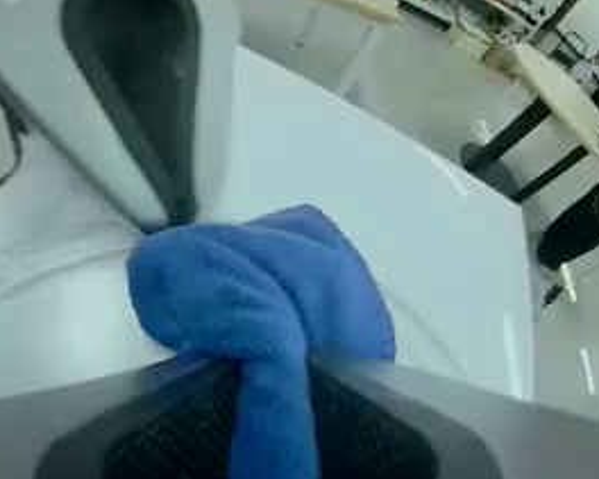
Q: Please report the distance between the lens and point x=479, y=107. Tell me briefly.
A: Depth: 2.6 m.
Q: point x=200, y=53 further from lens than point x=586, y=323
Reply YES or NO.
A: NO
Q: Depth of point x=268, y=41 from the viewer? Tell me briefly.
A: Approximately 1.8 m.
Q: I'm trying to tell which is farther from the camera, point x=339, y=66 or point x=543, y=103. Tell me briefly.
A: Point x=339, y=66.
Q: How long would a straight line from point x=479, y=107 to point x=586, y=323 be? Tell me briefly.
A: I get 1.8 m.
Q: Compute the depth of point x=586, y=321 in camera coordinates. Tell me briefly.
A: I'd say 2.0 m.
Q: Find the real distance, not the image one, between point x=543, y=103 and point x=268, y=41. Tell me briefly.
A: My estimate is 1.6 m.
